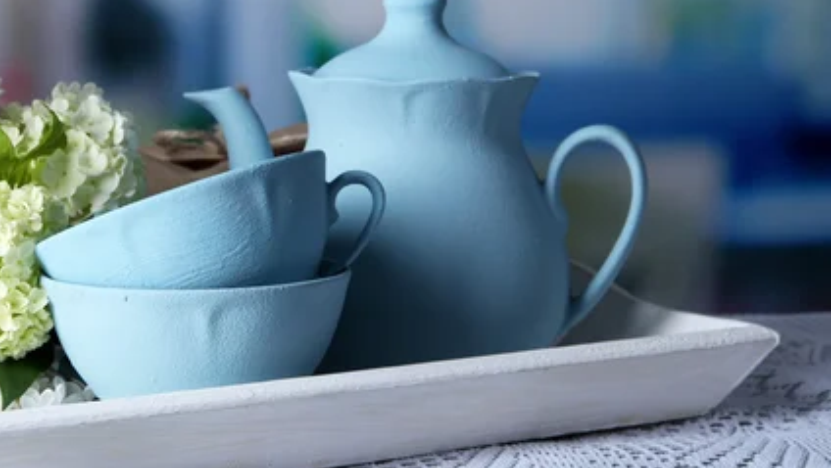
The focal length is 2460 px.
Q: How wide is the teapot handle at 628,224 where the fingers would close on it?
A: About 1.7 inches, judging by the image.
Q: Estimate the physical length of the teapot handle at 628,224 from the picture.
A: 3.7 inches.
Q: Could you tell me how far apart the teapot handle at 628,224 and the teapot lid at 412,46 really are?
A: Just about 5.2 inches.
